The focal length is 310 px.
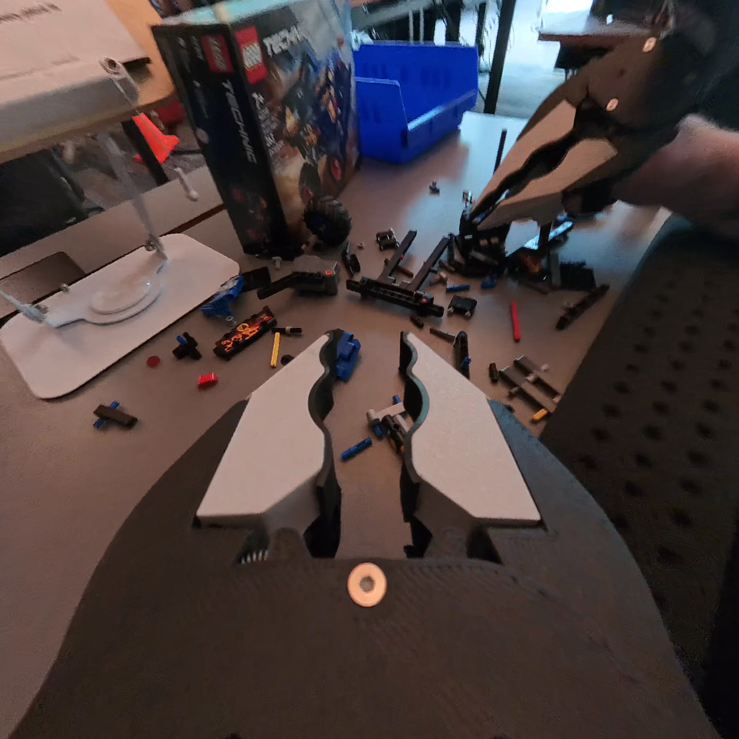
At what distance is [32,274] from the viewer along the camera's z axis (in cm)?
40.2

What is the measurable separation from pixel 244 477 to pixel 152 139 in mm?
3510

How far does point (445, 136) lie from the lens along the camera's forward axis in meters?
0.545

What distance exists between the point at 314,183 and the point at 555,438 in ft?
1.226

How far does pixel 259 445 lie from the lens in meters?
0.079

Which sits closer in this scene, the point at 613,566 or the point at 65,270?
the point at 613,566

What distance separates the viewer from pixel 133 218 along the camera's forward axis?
0.469 meters

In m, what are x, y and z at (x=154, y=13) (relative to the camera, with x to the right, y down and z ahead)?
(-0.184, -0.305, 0.265)

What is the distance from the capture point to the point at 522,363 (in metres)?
0.246

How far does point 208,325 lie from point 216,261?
0.106 meters

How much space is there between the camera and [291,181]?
331 millimetres

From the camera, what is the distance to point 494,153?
488mm

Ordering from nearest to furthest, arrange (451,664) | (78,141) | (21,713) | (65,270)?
(451,664)
(21,713)
(65,270)
(78,141)

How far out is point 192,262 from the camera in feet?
1.243

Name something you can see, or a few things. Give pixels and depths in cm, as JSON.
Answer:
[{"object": "black studded mat", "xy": [647, 400], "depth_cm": 20.3}, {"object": "blue bin", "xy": [412, 96], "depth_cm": 58.7}, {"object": "grey table", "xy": [60, 460], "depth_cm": 24.1}, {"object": "black assembly", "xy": [480, 244], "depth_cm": 33.7}]

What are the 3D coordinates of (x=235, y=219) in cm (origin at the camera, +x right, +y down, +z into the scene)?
(-15.1, -16.9, 34.9)

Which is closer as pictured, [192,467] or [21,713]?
[192,467]

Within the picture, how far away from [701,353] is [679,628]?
0.180 m
